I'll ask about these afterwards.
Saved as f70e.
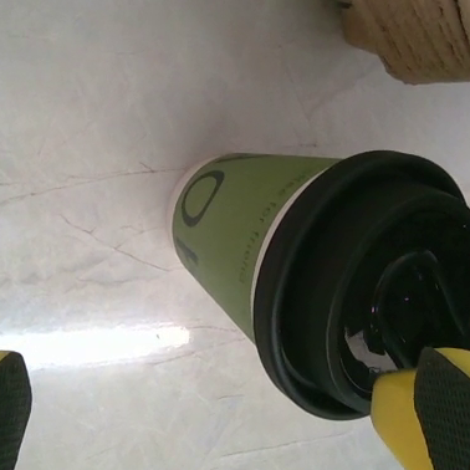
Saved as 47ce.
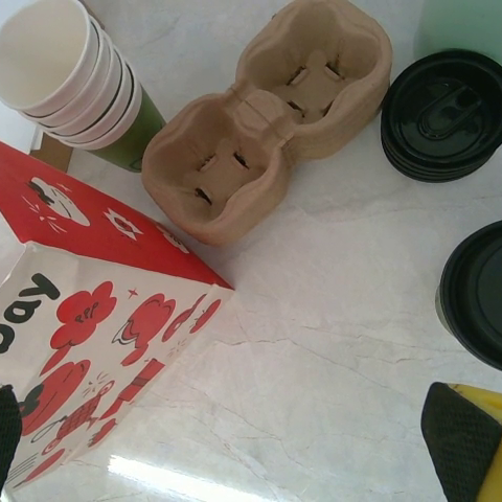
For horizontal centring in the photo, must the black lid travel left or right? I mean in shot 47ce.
left
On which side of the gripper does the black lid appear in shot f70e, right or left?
right
